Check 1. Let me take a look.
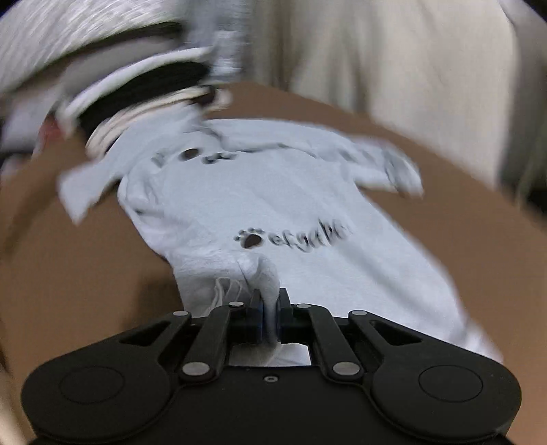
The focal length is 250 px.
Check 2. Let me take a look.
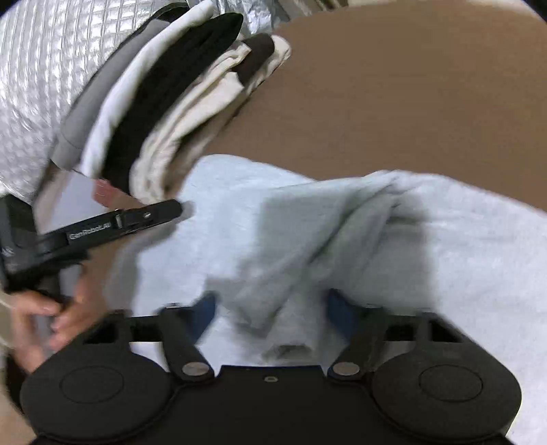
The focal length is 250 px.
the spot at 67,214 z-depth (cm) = 71.4
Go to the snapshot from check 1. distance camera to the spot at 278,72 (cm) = 107.2
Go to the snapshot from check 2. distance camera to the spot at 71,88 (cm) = 50.9
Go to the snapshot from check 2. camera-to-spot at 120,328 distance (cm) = 7.2
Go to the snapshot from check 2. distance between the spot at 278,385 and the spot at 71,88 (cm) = 88.9
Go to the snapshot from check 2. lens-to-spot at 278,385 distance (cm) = 5.2
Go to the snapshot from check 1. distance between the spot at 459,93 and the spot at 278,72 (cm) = 87.2
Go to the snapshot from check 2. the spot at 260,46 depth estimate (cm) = 28.0
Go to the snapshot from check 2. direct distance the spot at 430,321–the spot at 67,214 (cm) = 100.6
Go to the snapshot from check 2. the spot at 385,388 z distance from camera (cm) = 4.6
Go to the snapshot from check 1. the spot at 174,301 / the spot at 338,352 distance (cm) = 19.6
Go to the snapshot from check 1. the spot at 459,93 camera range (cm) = 46.0
